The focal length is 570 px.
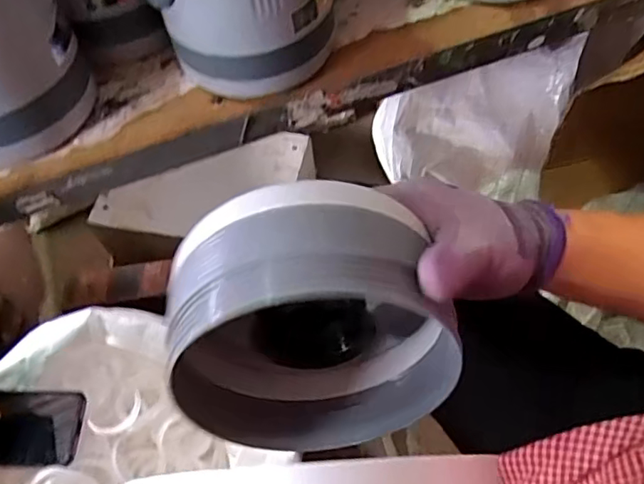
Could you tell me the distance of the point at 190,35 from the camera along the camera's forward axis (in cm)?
49.9

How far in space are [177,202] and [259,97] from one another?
658 mm

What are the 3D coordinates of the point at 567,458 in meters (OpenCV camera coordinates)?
(0.201, 0.178, 0.463)

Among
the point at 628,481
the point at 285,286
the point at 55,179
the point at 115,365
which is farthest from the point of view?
the point at 115,365

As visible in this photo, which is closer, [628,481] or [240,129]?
[628,481]

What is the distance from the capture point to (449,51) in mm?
589

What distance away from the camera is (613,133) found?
78.6cm

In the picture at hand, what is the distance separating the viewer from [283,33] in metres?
0.497

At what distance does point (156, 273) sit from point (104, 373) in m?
0.470

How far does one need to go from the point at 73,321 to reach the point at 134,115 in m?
0.258

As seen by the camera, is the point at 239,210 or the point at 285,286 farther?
the point at 239,210

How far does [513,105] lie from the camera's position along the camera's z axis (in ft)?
2.807

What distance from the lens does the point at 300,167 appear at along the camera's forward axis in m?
1.279

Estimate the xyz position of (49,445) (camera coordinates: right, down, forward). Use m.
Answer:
(-0.409, 0.306, 0.851)

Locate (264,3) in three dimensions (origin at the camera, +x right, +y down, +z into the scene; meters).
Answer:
(-0.047, -0.196, 0.470)

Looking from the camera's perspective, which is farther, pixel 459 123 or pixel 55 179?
pixel 459 123

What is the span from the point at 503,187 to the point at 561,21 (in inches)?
9.95

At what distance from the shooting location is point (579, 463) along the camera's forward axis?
1.502ft

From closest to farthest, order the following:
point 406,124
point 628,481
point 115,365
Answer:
point 628,481
point 115,365
point 406,124

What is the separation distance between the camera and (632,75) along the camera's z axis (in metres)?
0.658

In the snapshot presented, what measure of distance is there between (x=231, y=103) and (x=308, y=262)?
1.113 ft

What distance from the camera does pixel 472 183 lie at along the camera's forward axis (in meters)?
0.826

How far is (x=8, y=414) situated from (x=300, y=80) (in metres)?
0.655
